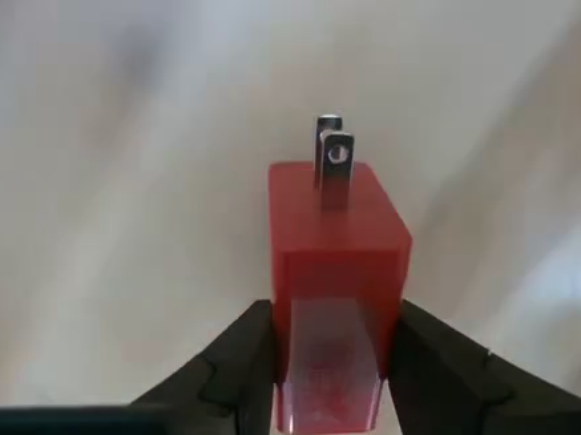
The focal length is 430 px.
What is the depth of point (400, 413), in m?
0.089
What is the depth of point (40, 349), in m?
0.147
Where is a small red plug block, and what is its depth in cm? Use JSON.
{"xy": [334, 266], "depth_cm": 8.4}
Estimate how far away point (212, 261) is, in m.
0.140
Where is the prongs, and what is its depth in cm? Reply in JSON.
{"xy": [337, 156], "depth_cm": 9.3}
